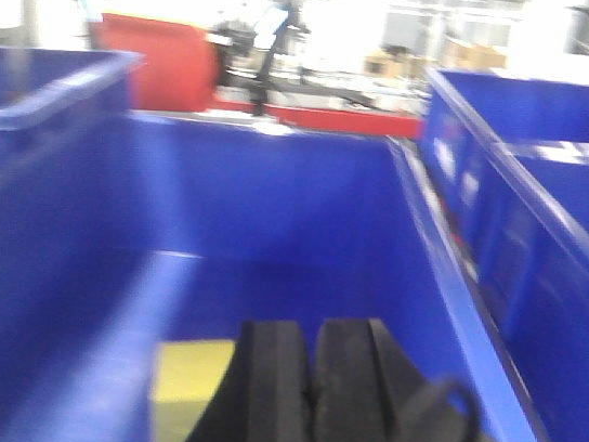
Which one is less deep in the scene, the yellow foam block at [187, 387] or the surface at [245, 250]? -> The yellow foam block at [187, 387].
Please estimate how far the surface at [34, 287] lies from the surface at [187, 245]. -> ~20 centimetres.
Given the surface at [508, 190] and the surface at [445, 413], return the one closer to the camera. -> The surface at [445, 413].
Need depth of the surface at [34, 287] from the camera. -> ~48 centimetres.
Say the depth of the surface at [203, 381]. -> ~39 centimetres.
